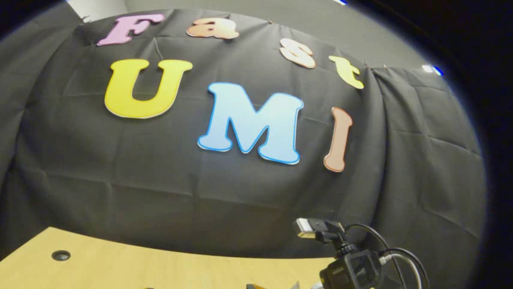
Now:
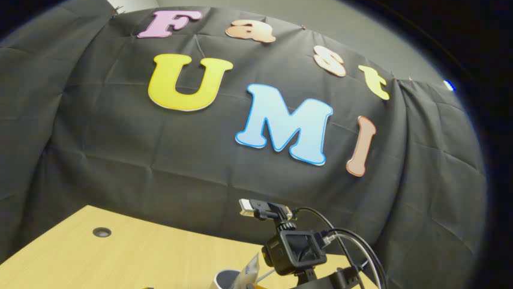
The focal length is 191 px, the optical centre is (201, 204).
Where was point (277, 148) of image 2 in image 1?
[244, 150]
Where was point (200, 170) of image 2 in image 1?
[162, 181]
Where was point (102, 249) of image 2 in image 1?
[62, 273]
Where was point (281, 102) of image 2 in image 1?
[245, 99]
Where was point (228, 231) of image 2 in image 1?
[199, 246]
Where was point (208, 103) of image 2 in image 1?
[167, 108]
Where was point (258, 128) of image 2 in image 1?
[222, 129]
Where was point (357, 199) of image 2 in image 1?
[339, 197]
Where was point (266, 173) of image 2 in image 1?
[235, 178]
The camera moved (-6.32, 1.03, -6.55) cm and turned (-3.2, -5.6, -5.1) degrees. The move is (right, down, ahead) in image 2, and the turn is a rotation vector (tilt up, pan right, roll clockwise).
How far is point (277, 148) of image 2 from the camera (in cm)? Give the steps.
Match in image 1: (244, 150)
Lens distortion: too large to triangulate
Depth ≈ 74.4 cm
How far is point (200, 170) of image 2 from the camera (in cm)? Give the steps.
Match in image 1: (162, 181)
Lens distortion: small
Corrected for the turn = (162, 181) rotated by (3.2, 5.6, 5.1) degrees = (183, 168)
Disparity in x = 183 - 200 = -17 px
Pixels from centre = 183 - 201 = -18 px
Depth = (focal length · move right - pixels from centre · move ahead) / disparity = (191 · (-6.32) - (-18) · (-6.55)) / (-17) = (-1207.12 - 117.9) / (-17) = -1325.02 / (-17) = 77.9 cm
